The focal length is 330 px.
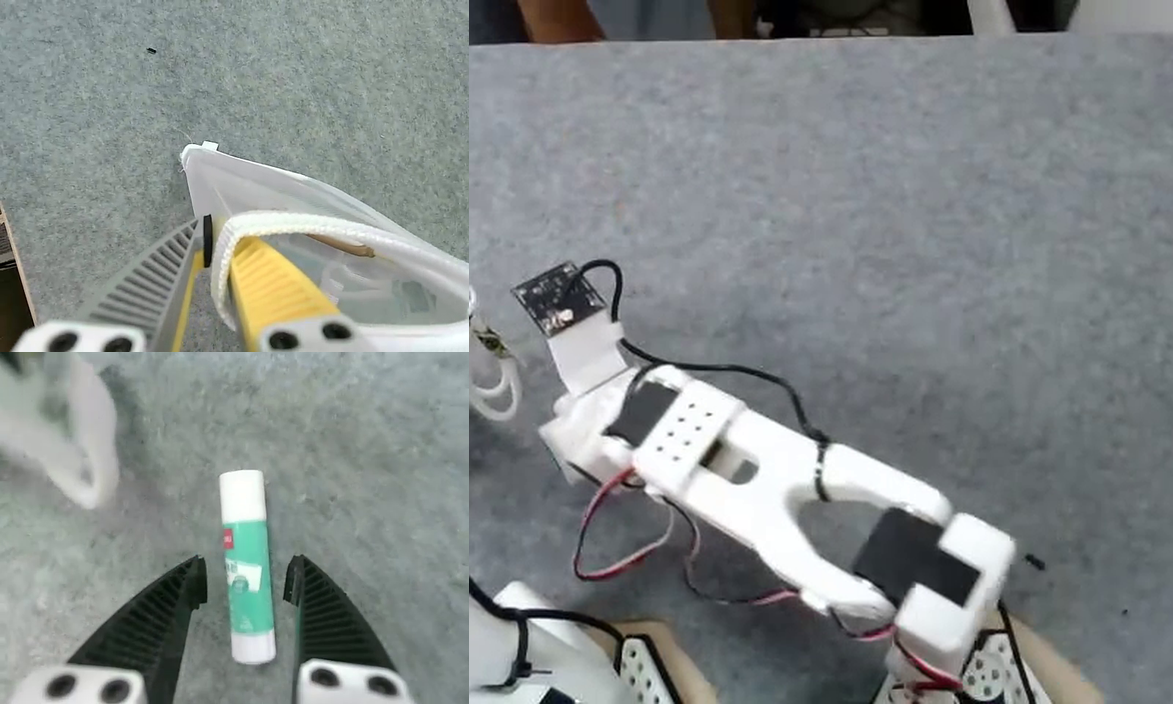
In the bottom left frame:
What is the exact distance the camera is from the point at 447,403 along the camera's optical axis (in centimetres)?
14.2

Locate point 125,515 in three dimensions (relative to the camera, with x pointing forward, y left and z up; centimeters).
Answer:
(17.4, 5.4, 0.4)

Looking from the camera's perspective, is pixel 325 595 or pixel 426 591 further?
pixel 426 591

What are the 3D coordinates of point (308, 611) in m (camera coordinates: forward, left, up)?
(0.102, -0.024, -0.027)

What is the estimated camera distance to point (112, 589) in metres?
0.176

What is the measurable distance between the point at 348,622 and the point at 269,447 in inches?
3.57

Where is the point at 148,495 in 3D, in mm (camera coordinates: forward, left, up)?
(171, 42, 15)

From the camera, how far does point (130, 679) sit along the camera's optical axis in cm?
7.3

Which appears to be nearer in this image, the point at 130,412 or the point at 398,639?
the point at 398,639

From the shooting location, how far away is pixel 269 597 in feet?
0.490

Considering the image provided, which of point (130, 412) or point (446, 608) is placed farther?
point (130, 412)

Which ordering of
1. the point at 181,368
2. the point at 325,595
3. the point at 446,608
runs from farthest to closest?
the point at 181,368
the point at 446,608
the point at 325,595

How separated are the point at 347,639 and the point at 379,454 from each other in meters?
0.092

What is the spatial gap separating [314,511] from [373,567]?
36mm

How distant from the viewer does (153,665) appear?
0.083 meters

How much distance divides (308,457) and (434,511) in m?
0.058

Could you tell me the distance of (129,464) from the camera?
17.4 centimetres

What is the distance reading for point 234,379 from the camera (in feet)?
0.531

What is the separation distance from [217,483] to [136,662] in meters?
0.098

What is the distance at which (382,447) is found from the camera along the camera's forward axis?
0.148 metres

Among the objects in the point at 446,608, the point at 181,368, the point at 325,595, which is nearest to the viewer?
the point at 325,595

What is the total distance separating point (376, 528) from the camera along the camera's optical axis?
148mm

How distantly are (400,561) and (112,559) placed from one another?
0.456 feet
